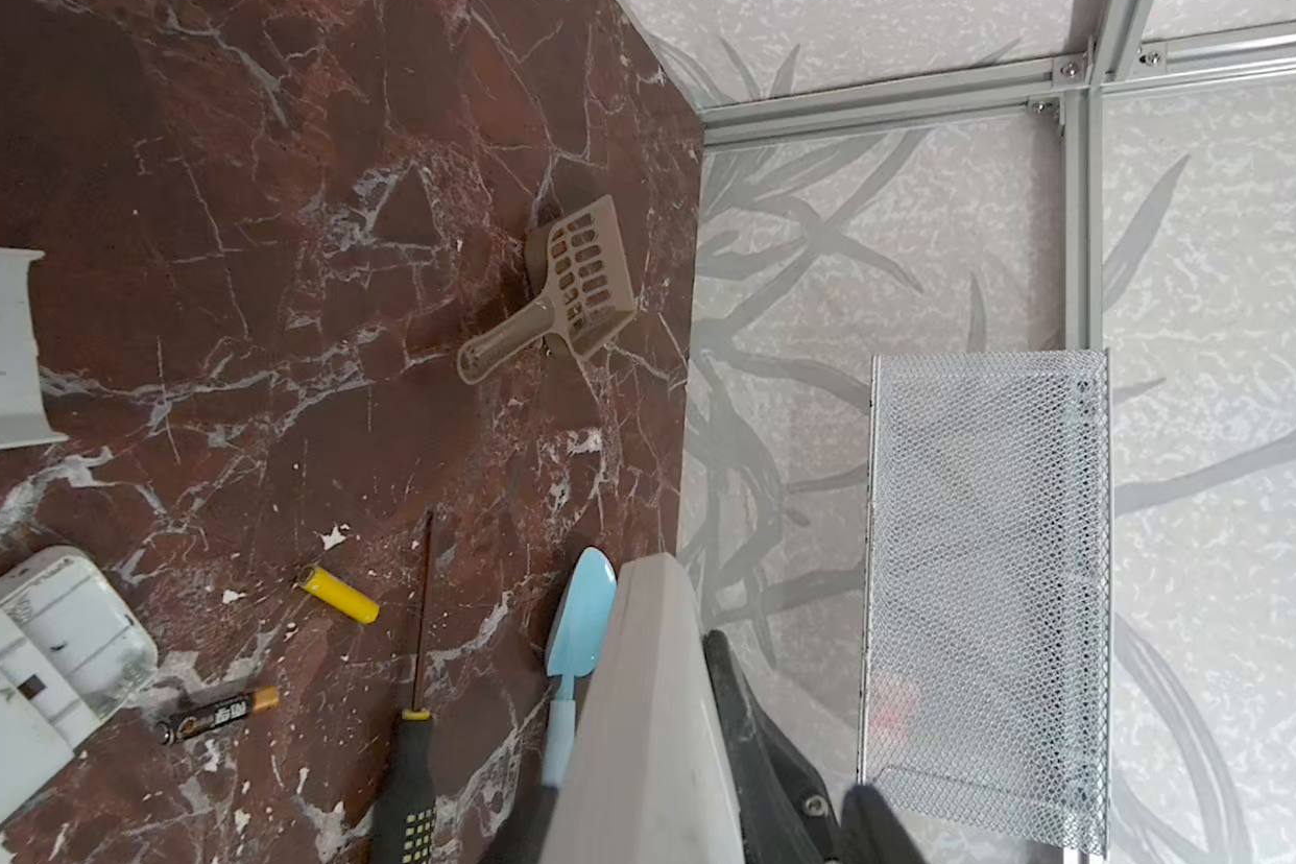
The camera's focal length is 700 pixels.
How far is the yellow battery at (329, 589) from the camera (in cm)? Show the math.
Physical size ≈ 3.9 cm
Opposite edges: (305, 574), (374, 617)
Size in pixels = √((374 − 305)² + (617 − 574)²) = 81 px
Distance = focal length × physical size ÷ size in pixels = 700 × 3.9 ÷ 81 = 33.7 cm
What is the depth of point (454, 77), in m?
0.394
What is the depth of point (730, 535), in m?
0.743
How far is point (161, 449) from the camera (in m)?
0.258
